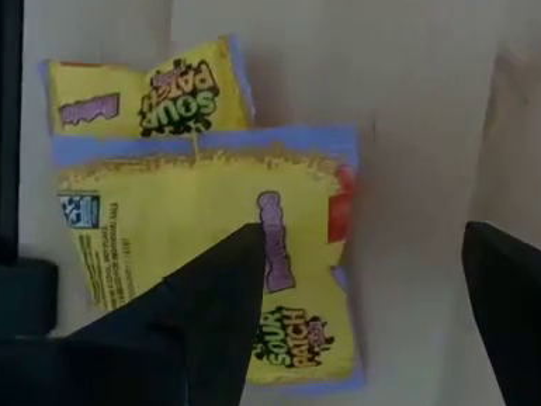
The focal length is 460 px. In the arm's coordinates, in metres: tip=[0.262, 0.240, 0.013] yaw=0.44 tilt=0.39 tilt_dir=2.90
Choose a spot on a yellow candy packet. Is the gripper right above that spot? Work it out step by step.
Yellow candy packet: at (113, 101)
Where the gripper would land: (368, 225)
Error right in the image ≈ -0.070 m
Error up in the image ≈ 0.033 m
Image right, in the arm's axes = (cos(yaw), sin(yaw)) = (cos(0.44), sin(0.44)) = (0.905, 0.426)
Image up, in the arm's axes = (-sin(yaw), cos(yaw)) = (-0.426, 0.905)
Move = error right × image right + error up × image up = -0.070 × (0.905, 0.426) + 0.033 × (-0.426, 0.905) = (-0.077, 0.000) m
New position = tip + move = (0.262, 0.240) + (-0.077, 0.000) = (0.185, 0.240) m
Distance to move = √((-0.077)² + 0.000²) = 0.077 m
Lined up (within 0.02 m)? 0.077 ≥ 0.02, so no
